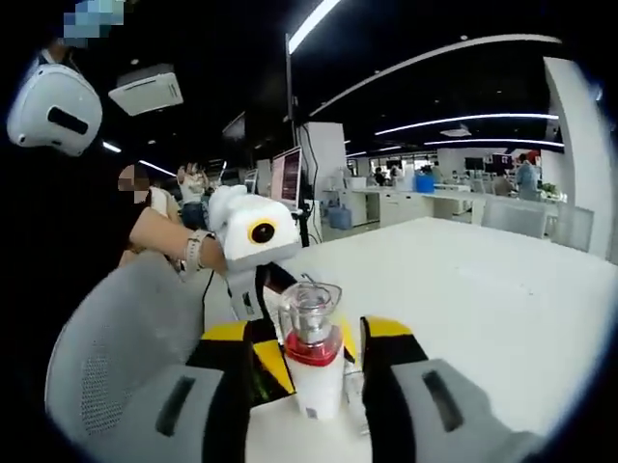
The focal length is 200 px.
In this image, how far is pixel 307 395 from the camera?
0.355ft

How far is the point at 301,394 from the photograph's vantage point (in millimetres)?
111

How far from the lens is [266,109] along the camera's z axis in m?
0.66

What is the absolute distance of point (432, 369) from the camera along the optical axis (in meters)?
0.05

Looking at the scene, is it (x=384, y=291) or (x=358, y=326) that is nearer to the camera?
(x=358, y=326)

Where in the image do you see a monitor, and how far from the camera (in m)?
(287, 178), 0.811 m

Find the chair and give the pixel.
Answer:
(106, 357)

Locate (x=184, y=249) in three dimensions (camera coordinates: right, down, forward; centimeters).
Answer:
(-16.7, 2.5, 24.2)

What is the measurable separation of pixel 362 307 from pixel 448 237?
0.56m

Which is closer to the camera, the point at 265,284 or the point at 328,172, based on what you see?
the point at 265,284

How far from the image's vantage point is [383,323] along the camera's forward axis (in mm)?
89

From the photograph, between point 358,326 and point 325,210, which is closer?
point 358,326

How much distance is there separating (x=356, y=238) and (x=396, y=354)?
75.6cm

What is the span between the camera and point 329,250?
2.289 feet

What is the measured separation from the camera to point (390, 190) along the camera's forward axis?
295.5 cm

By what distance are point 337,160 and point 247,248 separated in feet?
16.23

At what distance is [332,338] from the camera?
0.10 metres

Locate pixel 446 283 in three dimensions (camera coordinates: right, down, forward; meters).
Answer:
(0.323, 0.120, 0.379)

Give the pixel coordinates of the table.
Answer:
(483, 289)

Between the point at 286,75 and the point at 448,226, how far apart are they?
3.120 ft
